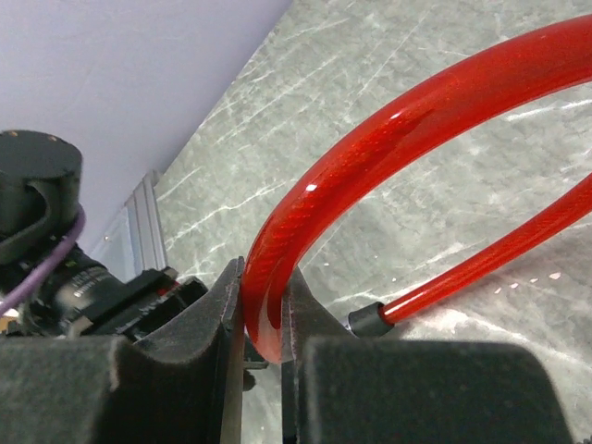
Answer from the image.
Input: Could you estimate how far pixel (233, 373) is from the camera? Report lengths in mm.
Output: 94 millimetres
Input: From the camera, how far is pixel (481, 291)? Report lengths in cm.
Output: 24.1 centimetres
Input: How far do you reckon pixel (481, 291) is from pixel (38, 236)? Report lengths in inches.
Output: 10.7 inches
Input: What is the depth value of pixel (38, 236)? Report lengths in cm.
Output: 24.2 centimetres
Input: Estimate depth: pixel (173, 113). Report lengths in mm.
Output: 542 millimetres
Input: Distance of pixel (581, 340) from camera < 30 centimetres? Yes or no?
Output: yes
